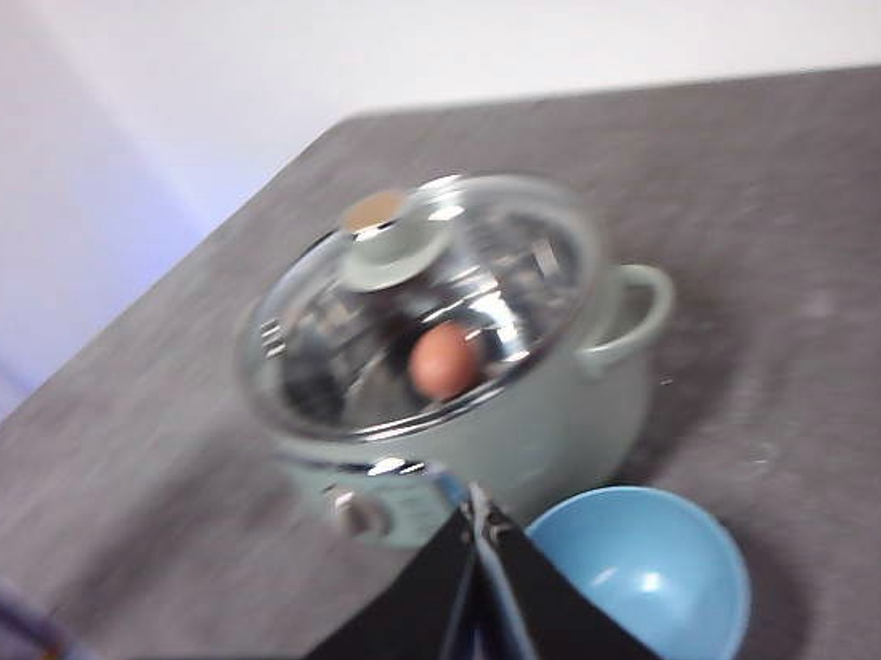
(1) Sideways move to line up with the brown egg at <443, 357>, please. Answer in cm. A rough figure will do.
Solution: 2 centimetres left
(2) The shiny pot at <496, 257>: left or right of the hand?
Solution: Right
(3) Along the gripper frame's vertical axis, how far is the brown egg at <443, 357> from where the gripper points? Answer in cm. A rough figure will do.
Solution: 8 centimetres down
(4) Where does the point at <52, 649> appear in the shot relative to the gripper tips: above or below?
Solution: Below
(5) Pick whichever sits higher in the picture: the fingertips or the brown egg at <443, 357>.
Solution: The brown egg at <443, 357>
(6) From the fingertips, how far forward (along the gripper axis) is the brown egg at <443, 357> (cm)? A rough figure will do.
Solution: Approx. 33 centimetres
